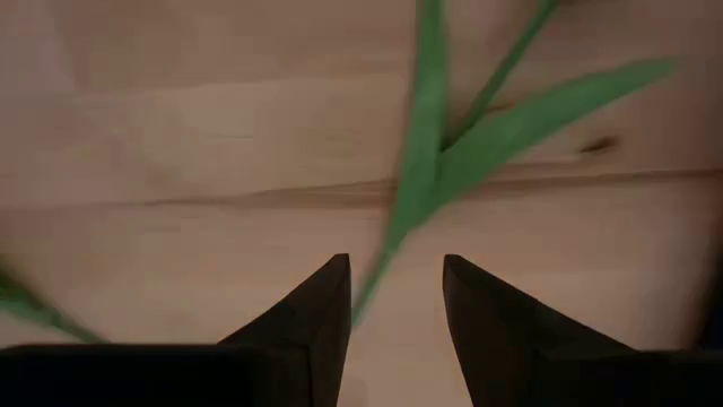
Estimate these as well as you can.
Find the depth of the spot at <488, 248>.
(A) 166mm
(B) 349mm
(A) 166mm
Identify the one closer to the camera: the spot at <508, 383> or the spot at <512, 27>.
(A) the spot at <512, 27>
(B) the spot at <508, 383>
(B) the spot at <508, 383>
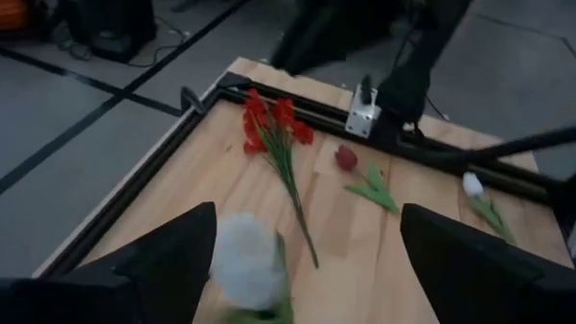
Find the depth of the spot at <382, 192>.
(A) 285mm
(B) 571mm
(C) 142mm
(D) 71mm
(B) 571mm
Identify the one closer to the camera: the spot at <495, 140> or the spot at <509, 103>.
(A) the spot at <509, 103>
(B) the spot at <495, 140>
(B) the spot at <495, 140>
